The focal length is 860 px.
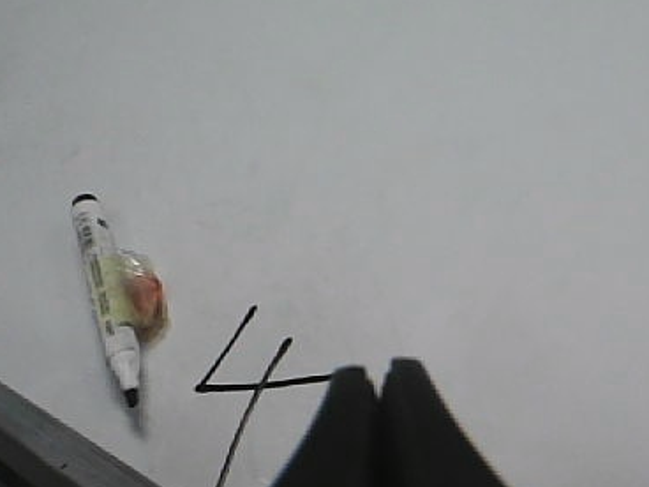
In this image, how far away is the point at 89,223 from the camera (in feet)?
1.472

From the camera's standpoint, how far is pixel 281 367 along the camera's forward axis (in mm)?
385

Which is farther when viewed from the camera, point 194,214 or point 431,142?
point 194,214

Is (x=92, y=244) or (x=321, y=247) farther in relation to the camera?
(x=92, y=244)

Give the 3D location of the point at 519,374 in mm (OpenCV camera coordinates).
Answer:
(73, 49, 322)

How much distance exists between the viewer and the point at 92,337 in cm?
45.4

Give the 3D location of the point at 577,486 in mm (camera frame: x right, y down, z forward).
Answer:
(86, 82, 293)

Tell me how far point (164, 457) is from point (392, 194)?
0.506 ft

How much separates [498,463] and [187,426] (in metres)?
0.149

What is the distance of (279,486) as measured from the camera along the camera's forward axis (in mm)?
85

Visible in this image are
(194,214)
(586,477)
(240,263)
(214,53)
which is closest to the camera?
(586,477)

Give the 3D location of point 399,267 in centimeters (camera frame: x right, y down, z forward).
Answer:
(3.3, 1.0, 37.4)

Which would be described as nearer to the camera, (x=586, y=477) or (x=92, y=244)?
(x=586, y=477)

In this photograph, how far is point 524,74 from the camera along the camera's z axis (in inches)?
14.86

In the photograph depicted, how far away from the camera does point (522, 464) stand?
1.006ft

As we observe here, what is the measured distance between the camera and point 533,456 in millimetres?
306

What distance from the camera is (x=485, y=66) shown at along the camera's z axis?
0.391m

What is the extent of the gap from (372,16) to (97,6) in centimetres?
22.5

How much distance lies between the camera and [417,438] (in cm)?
9.2

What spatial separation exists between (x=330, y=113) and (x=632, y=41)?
0.495ft

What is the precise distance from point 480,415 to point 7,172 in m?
0.367

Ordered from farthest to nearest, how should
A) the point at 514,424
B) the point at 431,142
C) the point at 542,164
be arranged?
the point at 431,142 > the point at 542,164 > the point at 514,424

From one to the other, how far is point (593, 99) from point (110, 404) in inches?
10.40
